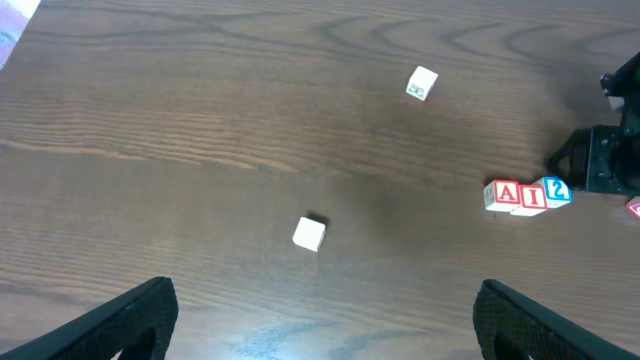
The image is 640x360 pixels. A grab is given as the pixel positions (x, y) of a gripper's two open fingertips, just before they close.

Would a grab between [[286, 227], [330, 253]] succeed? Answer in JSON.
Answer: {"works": true}

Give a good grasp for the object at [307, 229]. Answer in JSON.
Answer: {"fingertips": [[291, 229], [329, 244]]}

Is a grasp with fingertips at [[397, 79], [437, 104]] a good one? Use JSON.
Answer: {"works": true}

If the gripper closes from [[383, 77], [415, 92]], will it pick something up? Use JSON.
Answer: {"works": false, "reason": "finger_hits_object"}

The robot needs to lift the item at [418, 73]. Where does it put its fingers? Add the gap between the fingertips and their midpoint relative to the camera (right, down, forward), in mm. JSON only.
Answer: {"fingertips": [[404, 79], [435, 96]], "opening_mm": 52, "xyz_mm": [142, -134, 473]}

